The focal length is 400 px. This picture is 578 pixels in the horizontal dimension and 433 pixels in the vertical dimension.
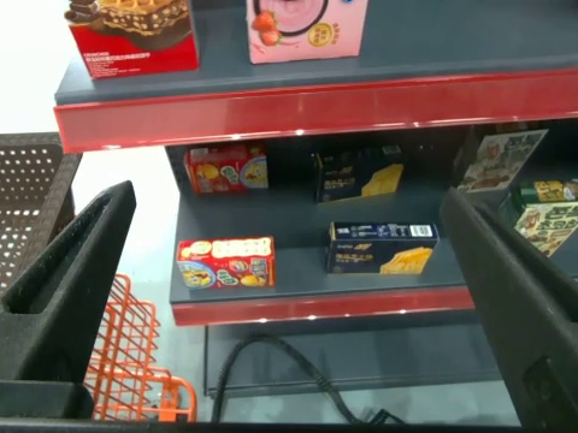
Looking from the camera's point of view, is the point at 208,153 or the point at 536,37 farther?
the point at 208,153

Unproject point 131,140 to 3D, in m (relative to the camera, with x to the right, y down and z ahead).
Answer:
(-0.135, -0.066, 0.323)

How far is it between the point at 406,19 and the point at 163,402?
36.77 inches

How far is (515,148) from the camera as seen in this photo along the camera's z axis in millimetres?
708

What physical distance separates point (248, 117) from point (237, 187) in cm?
48.3

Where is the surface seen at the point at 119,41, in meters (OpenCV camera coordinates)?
(-0.135, -0.140, 0.300)

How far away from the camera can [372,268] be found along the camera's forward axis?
686 mm

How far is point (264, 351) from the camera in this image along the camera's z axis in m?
1.09

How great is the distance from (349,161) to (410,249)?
18.9 cm

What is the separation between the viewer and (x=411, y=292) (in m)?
0.70

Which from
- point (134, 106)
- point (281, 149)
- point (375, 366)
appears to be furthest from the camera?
point (375, 366)

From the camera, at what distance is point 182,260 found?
2.040 feet

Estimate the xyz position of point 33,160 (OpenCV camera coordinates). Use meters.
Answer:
(-0.260, -0.057, 0.371)

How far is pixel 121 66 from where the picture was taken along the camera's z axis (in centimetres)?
31.7

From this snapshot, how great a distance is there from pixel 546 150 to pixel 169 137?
0.85m

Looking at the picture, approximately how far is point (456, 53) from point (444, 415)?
952 mm

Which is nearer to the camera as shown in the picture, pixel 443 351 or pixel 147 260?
pixel 443 351

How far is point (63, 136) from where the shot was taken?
0.31 m

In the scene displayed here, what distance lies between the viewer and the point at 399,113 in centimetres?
33.0

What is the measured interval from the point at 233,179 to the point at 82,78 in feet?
1.54

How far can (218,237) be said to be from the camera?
2.381ft

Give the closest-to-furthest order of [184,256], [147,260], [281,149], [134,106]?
1. [134,106]
2. [184,256]
3. [281,149]
4. [147,260]

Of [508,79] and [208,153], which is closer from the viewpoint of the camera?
[508,79]
